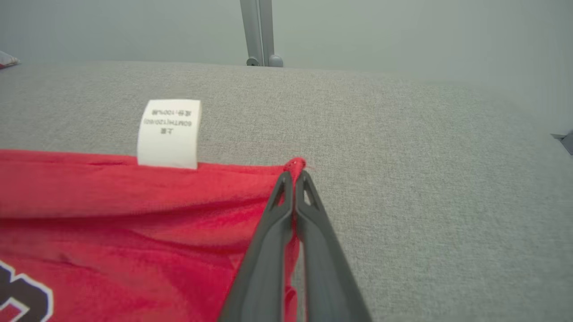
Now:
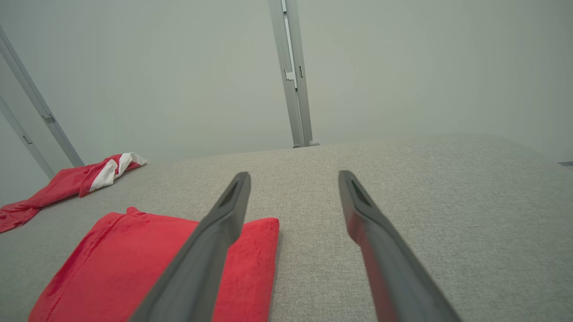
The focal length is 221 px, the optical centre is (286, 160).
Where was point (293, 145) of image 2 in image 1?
[248, 57]
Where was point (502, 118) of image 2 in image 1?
[513, 69]
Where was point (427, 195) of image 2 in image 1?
[372, 196]
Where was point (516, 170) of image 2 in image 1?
[522, 167]
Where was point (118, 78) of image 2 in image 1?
out of view
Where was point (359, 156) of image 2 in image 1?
[301, 99]
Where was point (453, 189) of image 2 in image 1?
[417, 191]
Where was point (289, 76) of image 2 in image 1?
out of view
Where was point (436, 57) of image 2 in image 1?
out of view
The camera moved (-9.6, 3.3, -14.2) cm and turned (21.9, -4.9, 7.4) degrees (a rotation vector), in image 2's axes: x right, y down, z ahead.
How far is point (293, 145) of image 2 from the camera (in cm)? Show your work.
Match in image 1: (248, 57)
Lens distortion: small
Corrected for the turn = (248, 57) rotated by (-21.9, 4.9, -7.4) degrees = (263, 152)
Shift in x = 263 - 293 = -30 px
Pixels from centre = 263 - 286 = -23 px
Depth = (focal length * move right - pixels from centre * move ahead) / shift = (221 * (-9.6) - (-23) * (-14.2)) / (-30) = (-2121.6 - 326.6) / (-30) = -2448.2 / (-30) = 81.6 cm
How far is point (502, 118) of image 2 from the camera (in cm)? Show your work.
Match in image 1: (513, 69)
Lens distortion: too large to triangulate
Depth ~ 69.1 cm
